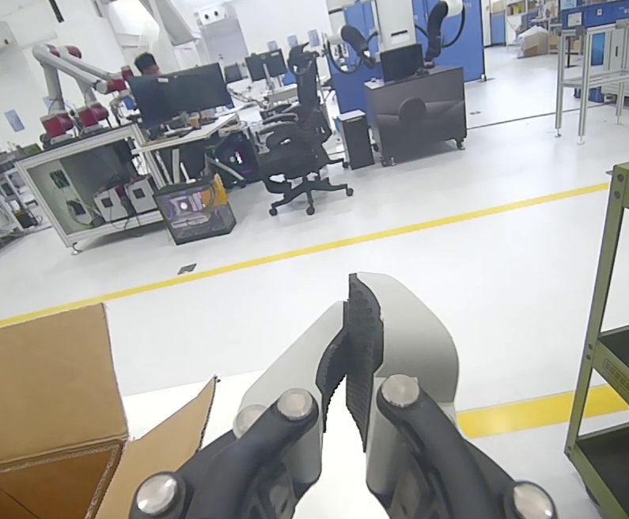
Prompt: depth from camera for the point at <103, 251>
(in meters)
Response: I'd estimate 3.446 m.

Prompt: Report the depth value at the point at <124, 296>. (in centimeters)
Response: I'd say 252.0 cm.

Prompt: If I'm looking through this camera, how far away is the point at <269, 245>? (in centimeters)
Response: 263.7 cm.

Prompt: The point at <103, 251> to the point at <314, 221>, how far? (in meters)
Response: My estimate is 1.919 m.

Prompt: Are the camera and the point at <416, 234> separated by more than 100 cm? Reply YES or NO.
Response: YES

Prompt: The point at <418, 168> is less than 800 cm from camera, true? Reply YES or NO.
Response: YES

